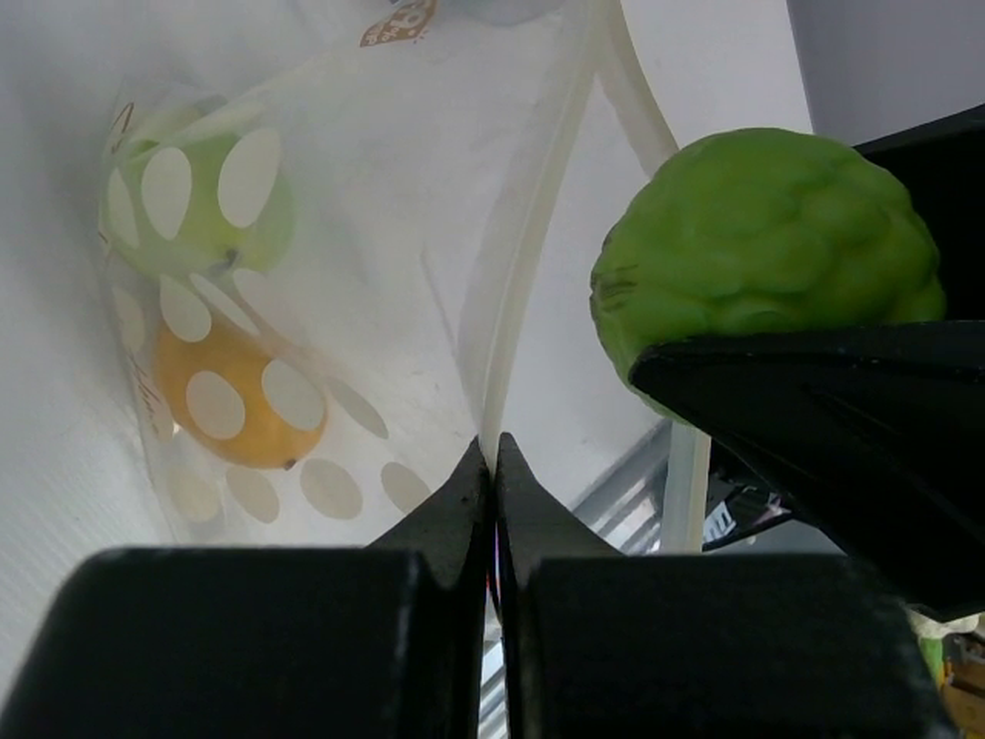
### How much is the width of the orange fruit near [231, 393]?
The orange fruit near [231, 393]: about 57 millimeters.

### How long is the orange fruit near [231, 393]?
That's around 93 millimeters.

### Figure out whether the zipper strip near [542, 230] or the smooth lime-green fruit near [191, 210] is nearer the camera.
It looks like the smooth lime-green fruit is nearer.

